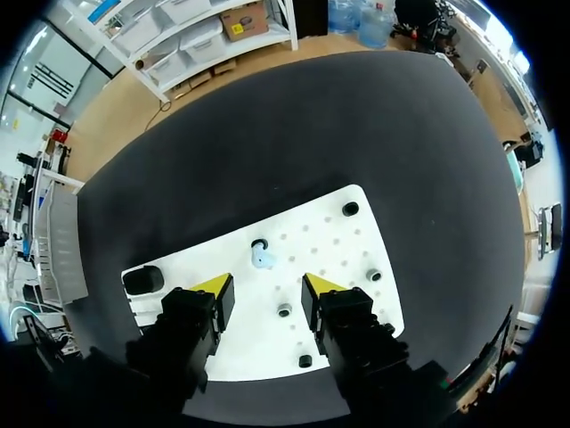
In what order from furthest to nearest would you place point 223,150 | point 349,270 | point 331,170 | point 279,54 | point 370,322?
point 279,54
point 223,150
point 331,170
point 349,270
point 370,322

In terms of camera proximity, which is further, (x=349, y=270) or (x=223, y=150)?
(x=223, y=150)

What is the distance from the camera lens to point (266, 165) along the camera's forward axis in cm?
17.6

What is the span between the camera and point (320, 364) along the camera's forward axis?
5.11 inches

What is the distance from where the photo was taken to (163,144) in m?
0.204

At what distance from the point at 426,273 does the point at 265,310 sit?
0.161 m

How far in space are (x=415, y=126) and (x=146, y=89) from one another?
2201 mm

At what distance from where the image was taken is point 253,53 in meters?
1.151

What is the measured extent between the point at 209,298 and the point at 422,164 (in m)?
0.220

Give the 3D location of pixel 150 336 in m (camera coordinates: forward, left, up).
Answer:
(0.047, 0.047, -0.049)

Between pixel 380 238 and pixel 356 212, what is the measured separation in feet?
0.113

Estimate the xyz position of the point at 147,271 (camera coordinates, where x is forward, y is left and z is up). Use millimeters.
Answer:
(140, 118, -59)

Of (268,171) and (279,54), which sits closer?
(268,171)

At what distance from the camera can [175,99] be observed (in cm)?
119.8

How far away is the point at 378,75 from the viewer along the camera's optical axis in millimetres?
173

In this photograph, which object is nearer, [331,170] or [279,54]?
[331,170]

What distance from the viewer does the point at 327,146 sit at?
17.0cm

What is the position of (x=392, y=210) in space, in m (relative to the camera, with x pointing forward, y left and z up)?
(0.151, -0.110, -0.002)

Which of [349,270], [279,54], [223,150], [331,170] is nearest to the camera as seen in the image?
[349,270]

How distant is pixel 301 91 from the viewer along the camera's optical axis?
0.184m

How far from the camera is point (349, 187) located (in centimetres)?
15.4

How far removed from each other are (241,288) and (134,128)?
181.8 cm

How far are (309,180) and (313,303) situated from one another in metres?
0.112
